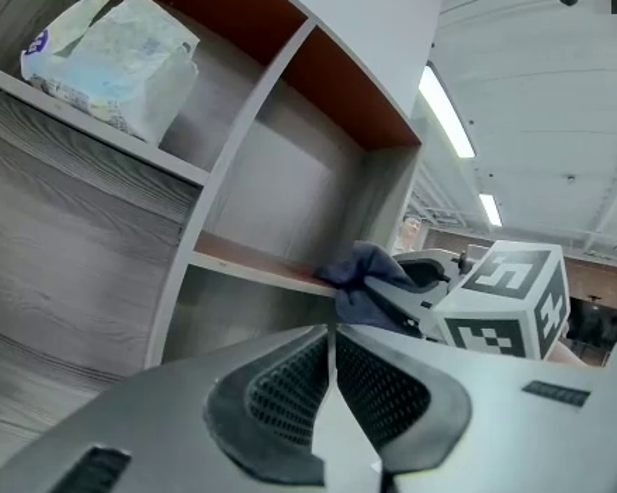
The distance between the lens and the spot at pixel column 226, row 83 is 0.243 m.
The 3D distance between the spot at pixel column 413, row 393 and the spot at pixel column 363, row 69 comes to 0.309 m.
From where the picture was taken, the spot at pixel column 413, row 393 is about 0.059 m away.
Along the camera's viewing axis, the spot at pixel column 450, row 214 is 3.962 m out.
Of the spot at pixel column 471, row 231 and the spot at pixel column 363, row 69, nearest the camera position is the spot at pixel column 363, row 69.
